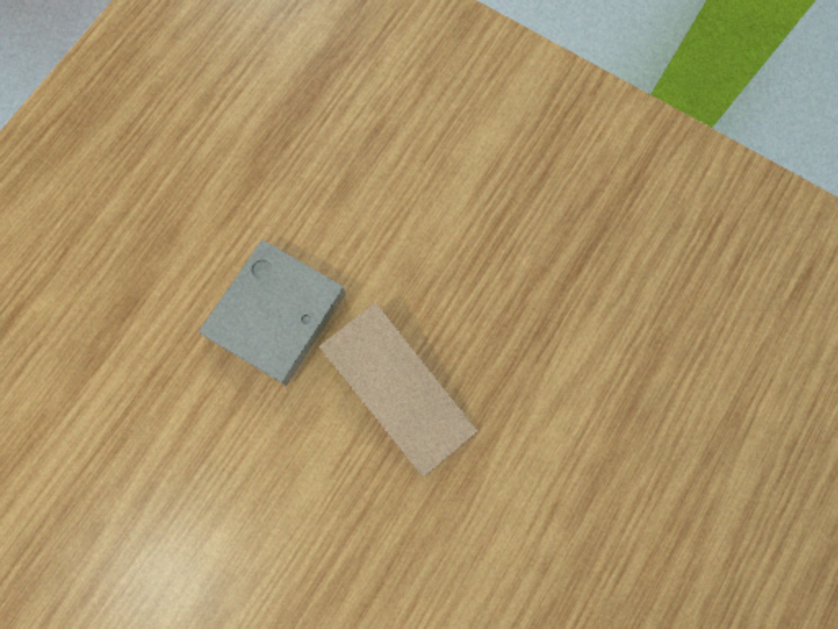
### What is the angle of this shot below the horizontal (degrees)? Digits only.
76

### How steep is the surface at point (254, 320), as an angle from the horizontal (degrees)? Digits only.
0

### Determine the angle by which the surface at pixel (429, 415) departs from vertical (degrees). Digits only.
78

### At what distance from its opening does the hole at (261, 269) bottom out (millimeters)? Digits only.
4

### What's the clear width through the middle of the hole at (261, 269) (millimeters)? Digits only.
17

